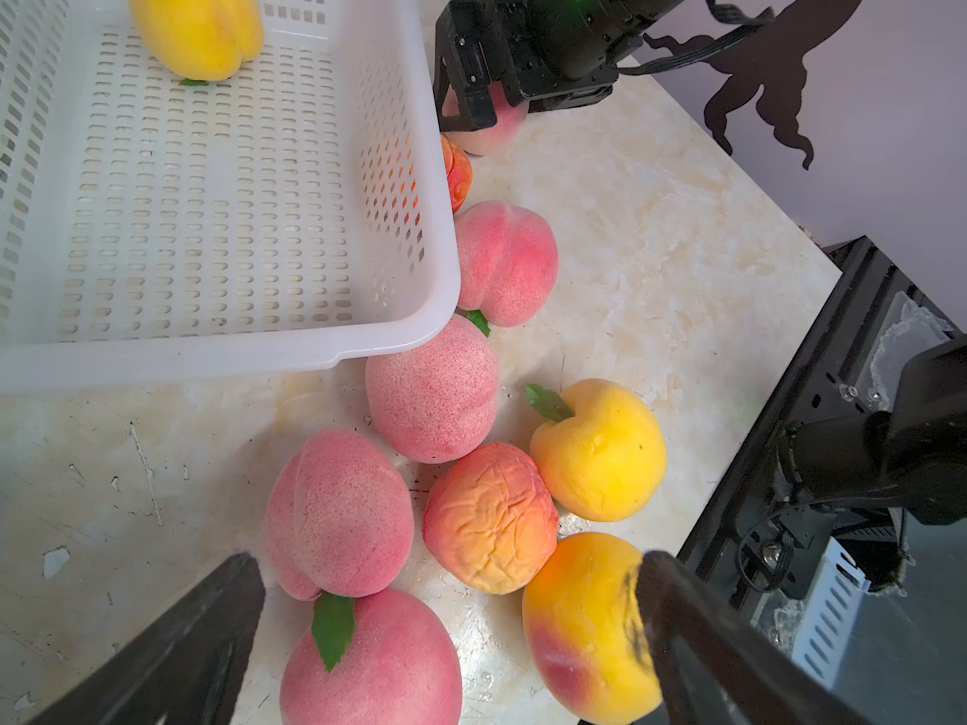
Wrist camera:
### Which side edge of the image is the green leaf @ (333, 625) close to, right or left?
left

### Would the white basket @ (111, 225) appear on the left or right if this photo were shown unmirrored?
left

